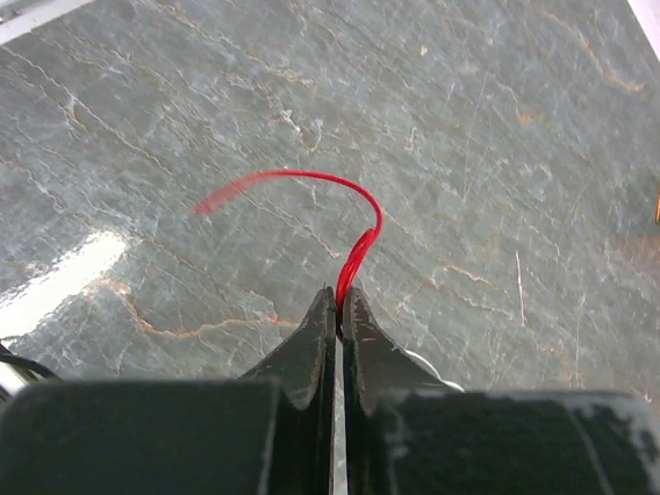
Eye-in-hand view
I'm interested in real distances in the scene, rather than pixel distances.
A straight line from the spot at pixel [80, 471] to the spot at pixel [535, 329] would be 0.443 meters long.
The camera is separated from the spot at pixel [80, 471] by 0.031 meters.
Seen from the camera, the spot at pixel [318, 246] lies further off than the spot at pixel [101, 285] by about 0.061 meters.
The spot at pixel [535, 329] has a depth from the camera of 0.417 meters.
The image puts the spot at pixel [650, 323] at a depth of 0.492 meters.
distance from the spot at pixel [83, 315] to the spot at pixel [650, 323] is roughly 0.551 meters
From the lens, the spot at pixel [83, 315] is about 0.268 meters away.
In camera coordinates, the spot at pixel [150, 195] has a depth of 0.290 meters.
